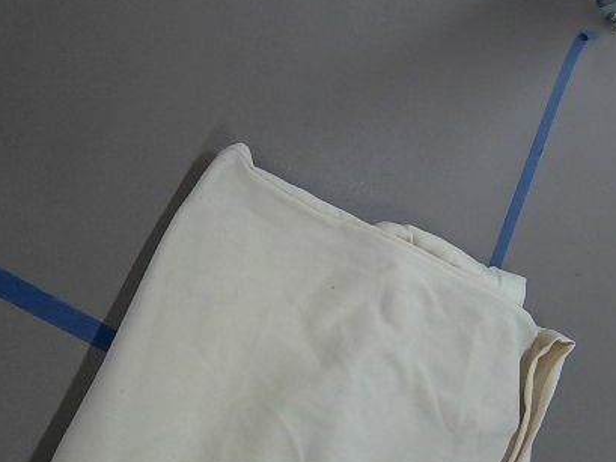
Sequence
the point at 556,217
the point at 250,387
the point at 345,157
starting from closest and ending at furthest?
the point at 250,387 < the point at 345,157 < the point at 556,217

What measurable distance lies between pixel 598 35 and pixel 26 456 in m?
0.47

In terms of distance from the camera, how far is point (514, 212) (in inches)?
17.60

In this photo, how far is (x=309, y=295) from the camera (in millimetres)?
353

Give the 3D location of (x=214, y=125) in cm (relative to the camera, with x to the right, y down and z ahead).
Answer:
(-4.4, -5.0, 33.8)

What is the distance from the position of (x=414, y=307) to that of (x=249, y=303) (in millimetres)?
105

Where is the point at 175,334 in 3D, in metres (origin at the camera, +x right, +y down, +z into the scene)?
(-0.058, 0.046, 0.308)

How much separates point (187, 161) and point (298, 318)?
93 mm

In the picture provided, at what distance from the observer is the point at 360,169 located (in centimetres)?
38.3

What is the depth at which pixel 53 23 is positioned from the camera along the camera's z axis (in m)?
0.30

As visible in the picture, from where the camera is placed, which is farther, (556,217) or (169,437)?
(556,217)

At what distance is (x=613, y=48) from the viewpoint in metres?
0.53

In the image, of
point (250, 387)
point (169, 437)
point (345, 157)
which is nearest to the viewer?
point (169, 437)

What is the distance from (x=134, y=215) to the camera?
312 millimetres

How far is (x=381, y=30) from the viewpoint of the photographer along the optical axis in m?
0.40

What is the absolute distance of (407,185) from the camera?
1.311 feet

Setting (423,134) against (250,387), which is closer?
(250,387)

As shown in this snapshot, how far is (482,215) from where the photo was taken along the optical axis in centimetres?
43.1

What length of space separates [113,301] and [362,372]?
0.14 m

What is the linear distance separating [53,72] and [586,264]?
1.193 feet

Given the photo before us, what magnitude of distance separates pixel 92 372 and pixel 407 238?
18.3 cm

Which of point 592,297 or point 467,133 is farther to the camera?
point 592,297

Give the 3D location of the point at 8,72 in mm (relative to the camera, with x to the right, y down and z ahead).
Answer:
(-120, -63, 291)
